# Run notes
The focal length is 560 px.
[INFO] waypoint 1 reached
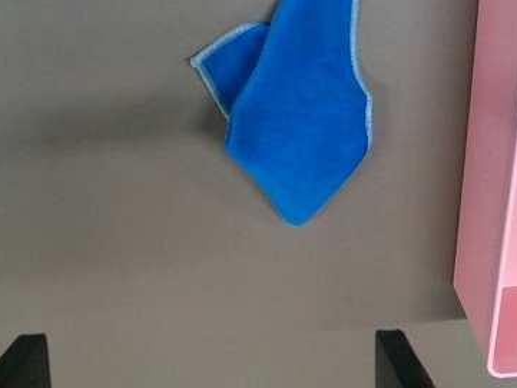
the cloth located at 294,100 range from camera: 42 centimeters.
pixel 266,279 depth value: 54 centimeters.
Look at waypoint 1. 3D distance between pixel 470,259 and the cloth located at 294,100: 21 centimeters.
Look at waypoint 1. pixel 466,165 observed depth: 48 centimeters.
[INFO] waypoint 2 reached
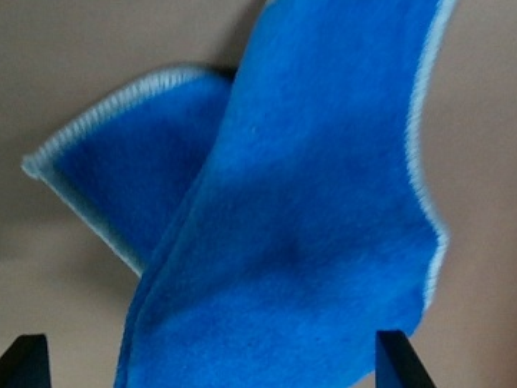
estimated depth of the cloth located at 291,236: 18 centimeters.
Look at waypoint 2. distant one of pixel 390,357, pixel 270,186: Pixel 270,186.
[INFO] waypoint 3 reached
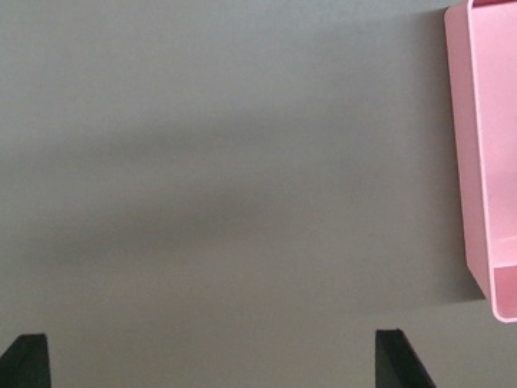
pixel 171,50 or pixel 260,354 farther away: Pixel 260,354.
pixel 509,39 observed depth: 58 centimeters.
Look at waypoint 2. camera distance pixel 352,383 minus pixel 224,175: 4 centimeters.
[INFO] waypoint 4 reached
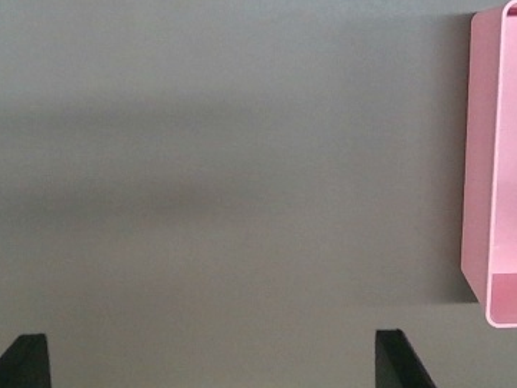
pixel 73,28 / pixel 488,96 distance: 44 centimeters.
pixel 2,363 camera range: 13 centimeters.
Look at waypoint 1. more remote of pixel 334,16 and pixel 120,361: Pixel 120,361.
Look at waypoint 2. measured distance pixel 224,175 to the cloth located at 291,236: 3 centimeters.
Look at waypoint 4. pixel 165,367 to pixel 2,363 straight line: 60 centimeters.
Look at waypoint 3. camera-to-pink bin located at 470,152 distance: 55 centimeters.
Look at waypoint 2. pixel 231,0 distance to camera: 15 centimeters.
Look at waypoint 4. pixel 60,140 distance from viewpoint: 62 centimeters.
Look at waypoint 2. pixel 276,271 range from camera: 18 centimeters.
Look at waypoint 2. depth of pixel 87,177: 18 centimeters.
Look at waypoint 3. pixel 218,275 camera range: 66 centimeters.
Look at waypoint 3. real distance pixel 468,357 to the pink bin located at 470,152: 27 centimeters.
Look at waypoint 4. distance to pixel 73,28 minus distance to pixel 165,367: -12 centimeters.
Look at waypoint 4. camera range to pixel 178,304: 68 centimeters.
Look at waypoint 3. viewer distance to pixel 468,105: 53 centimeters.
